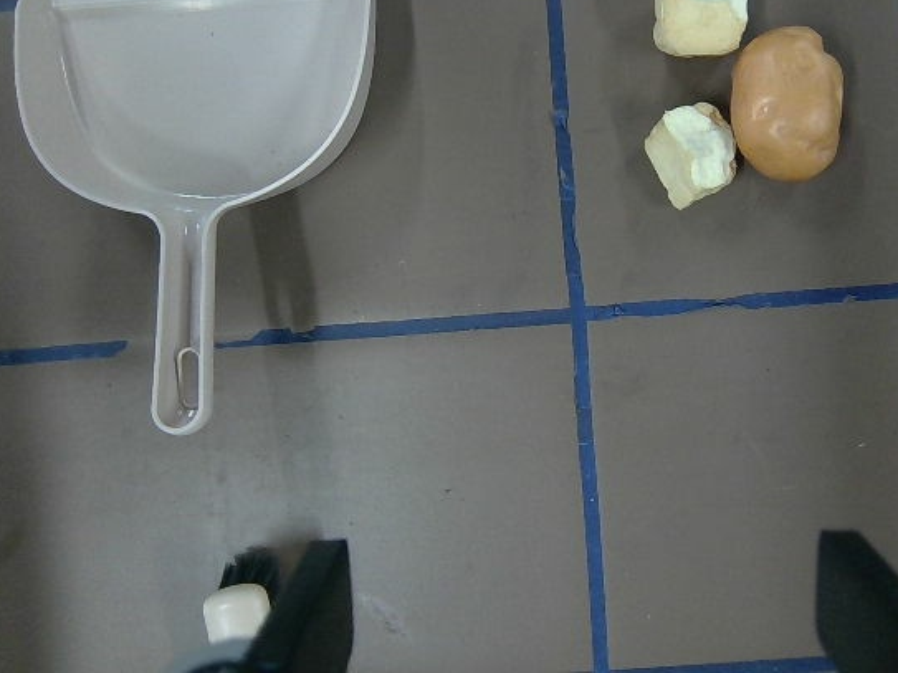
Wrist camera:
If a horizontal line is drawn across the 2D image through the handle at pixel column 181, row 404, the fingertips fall below it.
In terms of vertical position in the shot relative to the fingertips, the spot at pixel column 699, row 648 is further down.
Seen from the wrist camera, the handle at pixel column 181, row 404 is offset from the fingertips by 8 in left.
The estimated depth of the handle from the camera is 17 in.
